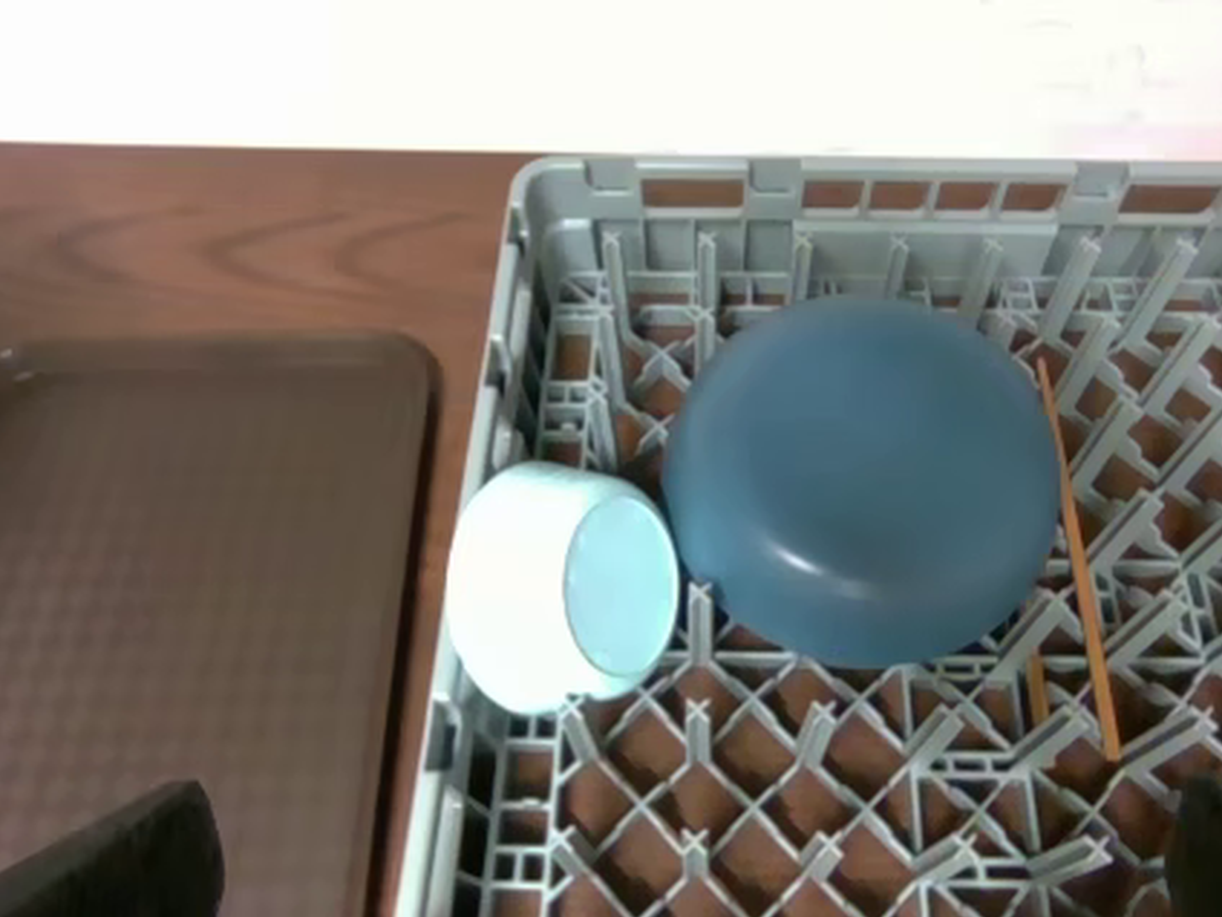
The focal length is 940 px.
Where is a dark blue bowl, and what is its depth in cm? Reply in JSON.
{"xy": [860, 459], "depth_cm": 43.2}
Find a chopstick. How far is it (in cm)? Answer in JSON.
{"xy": [1085, 592], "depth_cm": 48.7}
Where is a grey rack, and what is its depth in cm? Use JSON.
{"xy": [770, 849], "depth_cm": 44.8}
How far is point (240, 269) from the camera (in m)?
0.63
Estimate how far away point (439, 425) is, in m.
0.57
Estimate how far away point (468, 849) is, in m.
0.44
